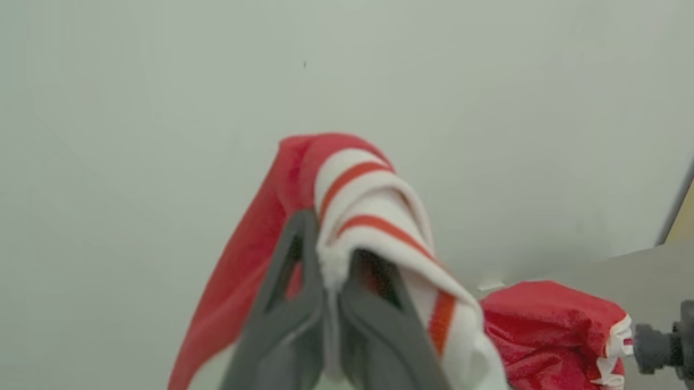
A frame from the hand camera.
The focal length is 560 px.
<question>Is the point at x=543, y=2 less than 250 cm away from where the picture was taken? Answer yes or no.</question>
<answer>Yes</answer>
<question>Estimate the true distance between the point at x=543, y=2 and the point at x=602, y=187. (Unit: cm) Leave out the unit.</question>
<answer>57.5</answer>
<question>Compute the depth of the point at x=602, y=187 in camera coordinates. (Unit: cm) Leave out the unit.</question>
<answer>137.0</answer>
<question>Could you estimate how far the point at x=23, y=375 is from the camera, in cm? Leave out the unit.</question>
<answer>66.4</answer>
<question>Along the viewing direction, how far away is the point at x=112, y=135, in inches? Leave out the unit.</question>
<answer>24.4</answer>
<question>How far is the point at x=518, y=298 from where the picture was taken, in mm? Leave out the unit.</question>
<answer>622</answer>
